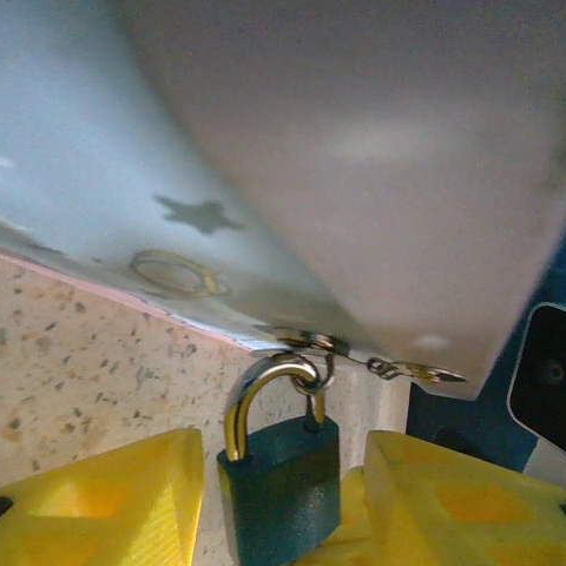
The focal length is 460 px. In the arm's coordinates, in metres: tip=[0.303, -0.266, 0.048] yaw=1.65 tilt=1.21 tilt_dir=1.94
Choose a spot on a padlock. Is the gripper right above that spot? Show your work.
Padlock: at (280, 488)
Spot straight below the gripper: (283, 451)
Error right in the image ≈ -0.007 m
Error up in the image ≈ -0.003 m
Image right, in the arm's axes = (cos(yaw), sin(yaw)) = (cos(1.65), sin(1.65)) = (-0.079, 0.997)
Image up, in the arm's axes = (-sin(yaw), cos(yaw)) = (-0.997, -0.079)
Move = error right × image right + error up × image up = -0.007 × (-0.079, 0.997) + (-0.003) × (-0.997, -0.079) = (0.004, -0.007) m
New position = tip + move = (0.303, -0.266) + (0.004, -0.007) = (0.307, -0.273) m
Distance to move = √(0.004² + (-0.007)²) = 0.008 m
Lined up (within 0.02 m)? 0.008 < 0.02, so yes
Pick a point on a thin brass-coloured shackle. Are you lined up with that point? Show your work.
Thin brass-coloured shackle: at (237, 423)
Spot straight below the gripper: (283, 451)
Error right in the image ≈ -0.010 m
Error up in the image ≈ 0.010 m
Image right, in the arm's axes = (cos(yaw), sin(yaw)) = (cos(1.65), sin(1.65)) = (-0.079, 0.997)
Image up, in the arm's axes = (-sin(yaw), cos(yaw)) = (-0.997, -0.079)
Move = error right × image right + error up × image up = -0.010 × (-0.079, 0.997) + 0.010 × (-0.997, -0.079) = (-0.009, -0.011) m
New position = tip + move = (0.303, -0.266) + (-0.009, -0.011) = (0.294, -0.277) m
Distance to move = √((-0.009)² + (-0.011)²) = 0.014 m
Lined up (within 0.02 m)? 0.014 < 0.02, so yes
